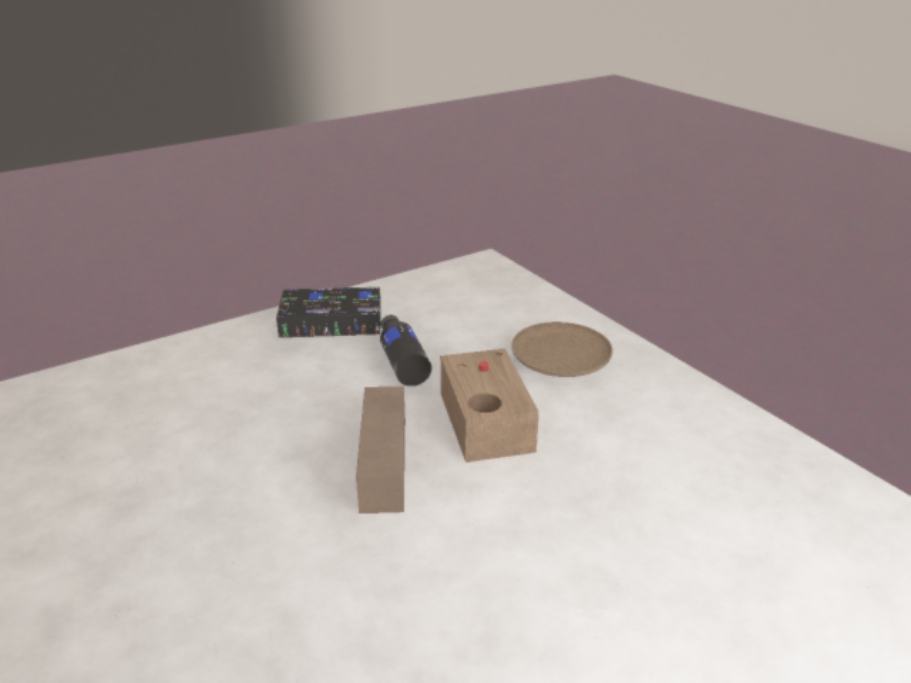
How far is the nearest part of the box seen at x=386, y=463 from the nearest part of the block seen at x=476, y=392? 6 centimeters.
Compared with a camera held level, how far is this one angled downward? 30°.
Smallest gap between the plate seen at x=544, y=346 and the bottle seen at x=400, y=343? 13 centimeters.
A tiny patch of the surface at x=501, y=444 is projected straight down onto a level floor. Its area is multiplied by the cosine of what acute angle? 90°.
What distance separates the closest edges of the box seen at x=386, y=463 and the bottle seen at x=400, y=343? 8 centimeters.
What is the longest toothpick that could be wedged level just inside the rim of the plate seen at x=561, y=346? 15 centimeters.
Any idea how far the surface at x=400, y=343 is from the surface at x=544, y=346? 24 centimeters.
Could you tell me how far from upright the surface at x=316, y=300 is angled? 90°.
